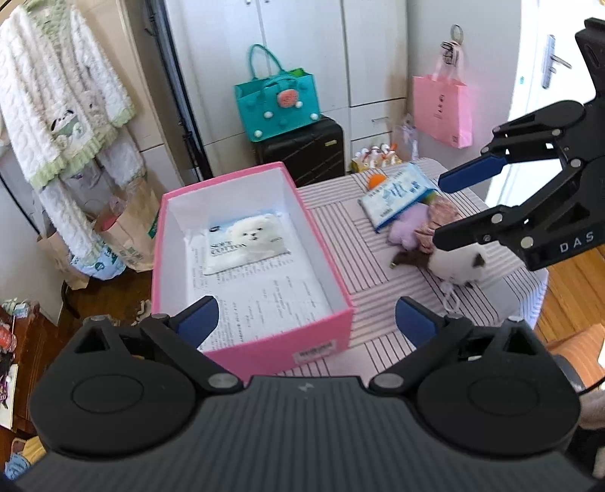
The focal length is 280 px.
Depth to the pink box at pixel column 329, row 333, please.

26.7 centimeters

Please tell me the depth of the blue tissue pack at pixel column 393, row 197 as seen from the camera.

46.0 centimeters

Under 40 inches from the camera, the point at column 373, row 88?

No

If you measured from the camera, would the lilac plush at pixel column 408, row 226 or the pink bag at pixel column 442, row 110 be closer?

The lilac plush

